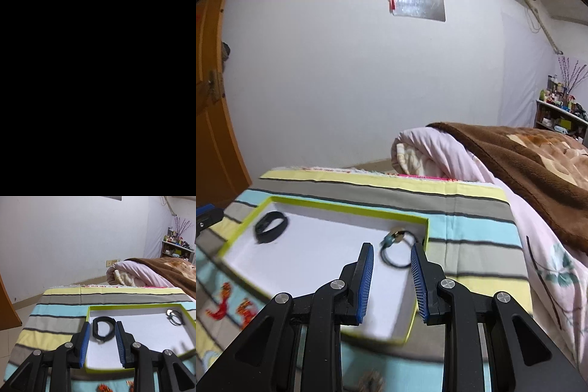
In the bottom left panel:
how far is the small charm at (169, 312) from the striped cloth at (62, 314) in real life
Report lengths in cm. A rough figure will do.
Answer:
Approximately 30 cm.
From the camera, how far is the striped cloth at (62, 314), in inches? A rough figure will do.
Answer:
Close to 11 in.
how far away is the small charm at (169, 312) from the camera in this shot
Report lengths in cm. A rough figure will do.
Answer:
Depth: 26 cm.
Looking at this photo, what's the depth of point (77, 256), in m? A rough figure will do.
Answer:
It's about 1.15 m away.
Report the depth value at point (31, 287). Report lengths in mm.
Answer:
It's 1027 mm away.
